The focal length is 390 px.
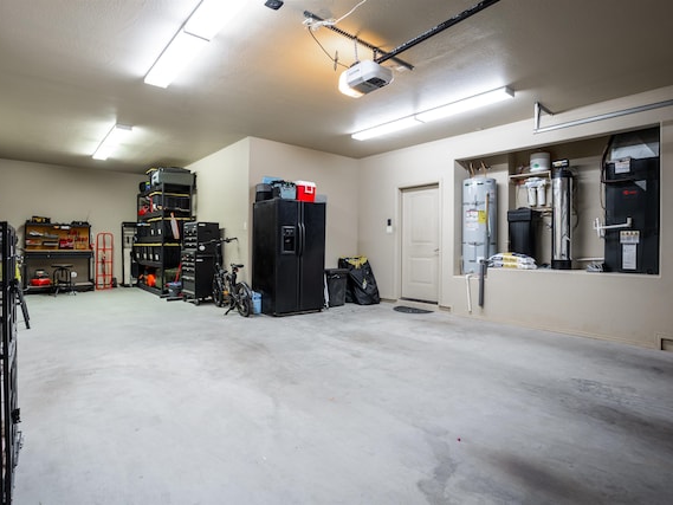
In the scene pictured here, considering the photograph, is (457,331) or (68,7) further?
(457,331)

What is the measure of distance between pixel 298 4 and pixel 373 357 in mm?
3005

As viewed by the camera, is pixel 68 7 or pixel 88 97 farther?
pixel 88 97

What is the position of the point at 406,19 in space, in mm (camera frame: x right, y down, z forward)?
(548, -1824, 3044)

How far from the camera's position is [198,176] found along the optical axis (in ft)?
27.0

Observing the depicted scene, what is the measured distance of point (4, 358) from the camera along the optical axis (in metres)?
1.45

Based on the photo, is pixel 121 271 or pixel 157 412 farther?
pixel 121 271

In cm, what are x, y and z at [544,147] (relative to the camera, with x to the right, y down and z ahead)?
(304, -153, 564)

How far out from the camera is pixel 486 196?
5909 millimetres

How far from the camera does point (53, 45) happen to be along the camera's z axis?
3496mm

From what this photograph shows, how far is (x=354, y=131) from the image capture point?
237 inches

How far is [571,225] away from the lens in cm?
517

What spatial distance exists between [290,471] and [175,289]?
6091mm

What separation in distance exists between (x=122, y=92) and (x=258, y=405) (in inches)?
158

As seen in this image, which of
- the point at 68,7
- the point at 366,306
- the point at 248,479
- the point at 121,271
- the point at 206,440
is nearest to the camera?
the point at 248,479

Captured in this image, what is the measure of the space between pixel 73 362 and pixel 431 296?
16.9 feet

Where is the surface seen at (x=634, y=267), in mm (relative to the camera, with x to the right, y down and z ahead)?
(3427, 178, 4428)

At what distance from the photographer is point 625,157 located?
455 cm

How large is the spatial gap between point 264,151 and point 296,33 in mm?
3445

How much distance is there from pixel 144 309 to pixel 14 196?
4.84m

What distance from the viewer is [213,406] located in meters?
2.58

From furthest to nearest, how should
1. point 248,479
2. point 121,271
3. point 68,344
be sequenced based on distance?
point 121,271
point 68,344
point 248,479

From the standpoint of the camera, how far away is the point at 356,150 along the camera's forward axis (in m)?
7.19
